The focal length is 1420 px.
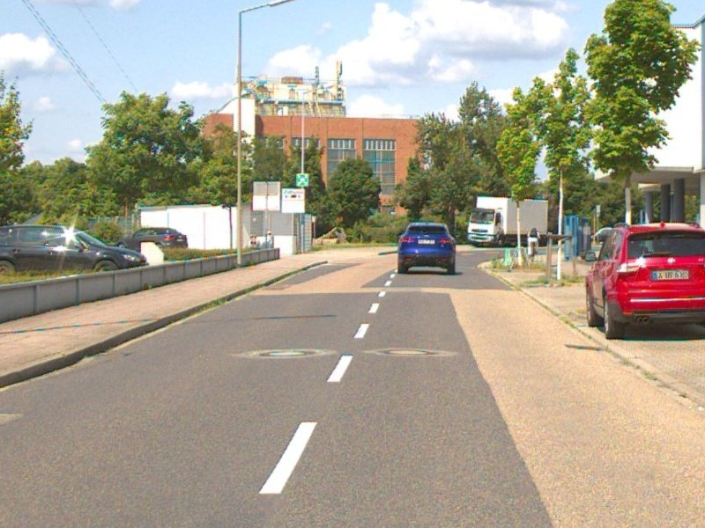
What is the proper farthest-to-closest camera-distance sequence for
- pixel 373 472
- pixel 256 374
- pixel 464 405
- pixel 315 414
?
pixel 256 374 → pixel 464 405 → pixel 315 414 → pixel 373 472

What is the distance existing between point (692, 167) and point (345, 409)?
55646 millimetres

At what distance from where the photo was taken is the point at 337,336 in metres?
21.6

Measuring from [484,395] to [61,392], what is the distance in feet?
13.7

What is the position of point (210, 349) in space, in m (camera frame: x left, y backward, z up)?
(1.90, -19.45, -1.11)

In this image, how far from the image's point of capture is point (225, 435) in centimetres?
1102

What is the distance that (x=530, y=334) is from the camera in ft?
73.1

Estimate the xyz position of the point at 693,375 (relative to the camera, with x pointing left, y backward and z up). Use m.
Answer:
(-3.85, -15.89, -1.20)

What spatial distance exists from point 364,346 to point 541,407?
6.79 metres

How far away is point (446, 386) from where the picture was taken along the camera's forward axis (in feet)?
47.1

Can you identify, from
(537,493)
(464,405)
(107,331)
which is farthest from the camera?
(107,331)

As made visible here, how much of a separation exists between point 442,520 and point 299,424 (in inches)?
155

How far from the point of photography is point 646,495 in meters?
8.39

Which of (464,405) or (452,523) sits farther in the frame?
(464,405)

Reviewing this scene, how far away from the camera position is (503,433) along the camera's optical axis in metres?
11.0

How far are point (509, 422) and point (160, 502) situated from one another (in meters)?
4.14

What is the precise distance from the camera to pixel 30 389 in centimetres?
1498

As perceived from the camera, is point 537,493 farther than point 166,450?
No

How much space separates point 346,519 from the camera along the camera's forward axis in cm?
777

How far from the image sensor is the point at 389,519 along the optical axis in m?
7.70

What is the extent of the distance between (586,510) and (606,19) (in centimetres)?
1842

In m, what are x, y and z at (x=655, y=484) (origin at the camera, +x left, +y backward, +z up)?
(-1.91, -8.91, -1.33)

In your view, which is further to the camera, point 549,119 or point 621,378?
point 549,119
